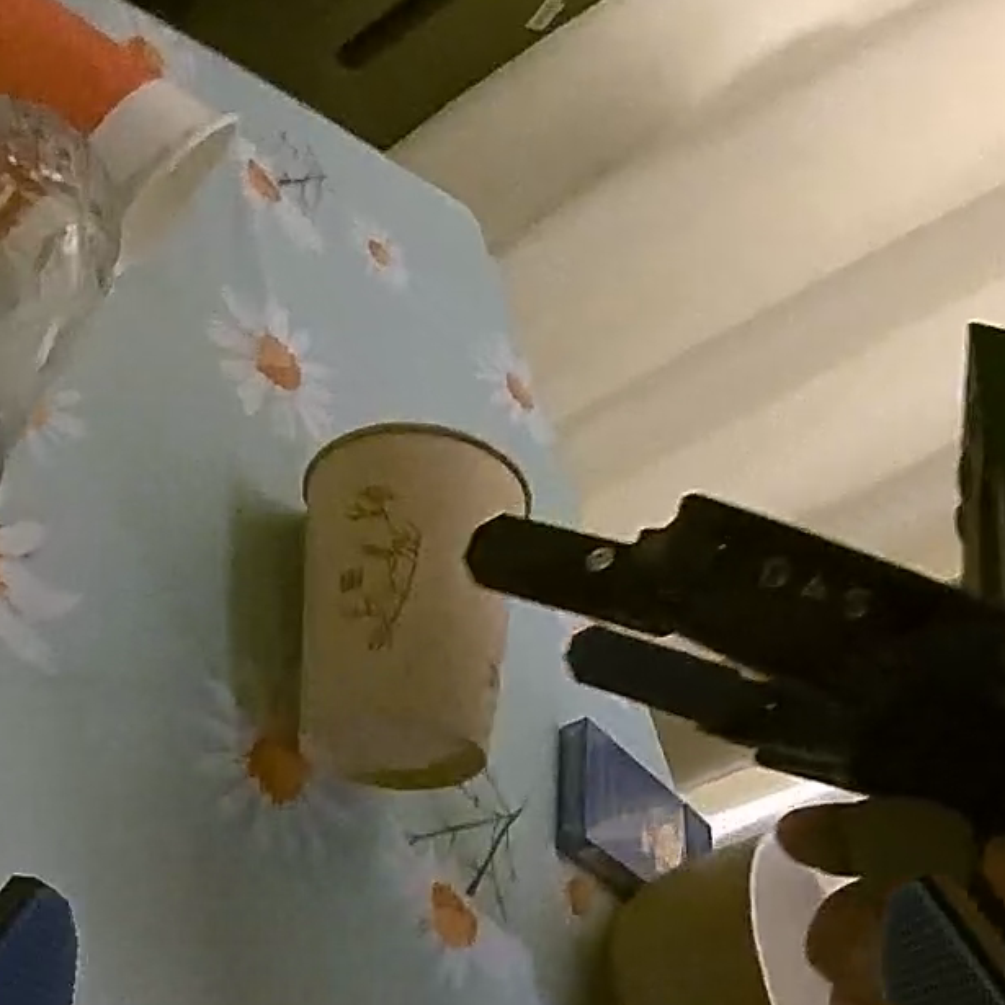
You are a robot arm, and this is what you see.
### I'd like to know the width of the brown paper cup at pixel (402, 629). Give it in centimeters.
5.4 cm

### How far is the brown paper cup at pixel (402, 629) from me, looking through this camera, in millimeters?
257 mm

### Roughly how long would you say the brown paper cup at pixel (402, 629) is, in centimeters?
10.1 cm

